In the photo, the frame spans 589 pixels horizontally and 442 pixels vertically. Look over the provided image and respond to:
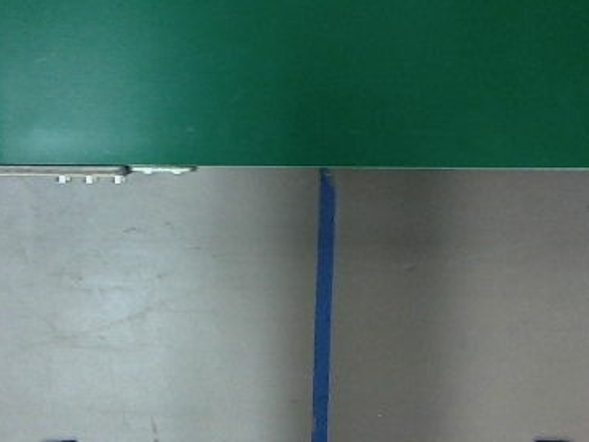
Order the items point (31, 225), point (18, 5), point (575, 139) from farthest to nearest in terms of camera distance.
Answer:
point (31, 225) > point (575, 139) > point (18, 5)

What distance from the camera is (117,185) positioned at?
1.442 ft

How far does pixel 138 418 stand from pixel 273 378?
3.51 inches

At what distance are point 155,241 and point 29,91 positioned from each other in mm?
125

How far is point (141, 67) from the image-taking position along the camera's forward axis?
36.2 cm

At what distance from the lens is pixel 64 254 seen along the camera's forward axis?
446 millimetres

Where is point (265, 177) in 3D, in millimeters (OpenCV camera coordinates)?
(-17, -26, 444)

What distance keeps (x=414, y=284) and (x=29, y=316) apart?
0.780ft

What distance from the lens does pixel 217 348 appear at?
462mm

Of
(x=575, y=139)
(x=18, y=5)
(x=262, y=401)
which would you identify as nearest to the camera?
(x=18, y=5)

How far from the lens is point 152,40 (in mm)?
361

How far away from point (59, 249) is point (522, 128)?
27.4 cm

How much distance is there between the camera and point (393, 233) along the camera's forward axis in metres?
0.455

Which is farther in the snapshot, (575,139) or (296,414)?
(296,414)

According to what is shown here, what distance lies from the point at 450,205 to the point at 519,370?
0.378ft

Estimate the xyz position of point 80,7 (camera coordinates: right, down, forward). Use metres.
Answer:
(-0.105, -0.105, 0.355)

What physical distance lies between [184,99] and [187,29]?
35mm

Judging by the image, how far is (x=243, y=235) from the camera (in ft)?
1.476

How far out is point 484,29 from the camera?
1.210 feet

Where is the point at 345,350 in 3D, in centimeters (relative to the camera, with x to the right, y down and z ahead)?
(3.1, 8.0, 46.7)

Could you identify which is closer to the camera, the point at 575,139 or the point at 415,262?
the point at 575,139

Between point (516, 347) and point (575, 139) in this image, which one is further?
point (516, 347)

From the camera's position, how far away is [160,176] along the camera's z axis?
44.0 cm
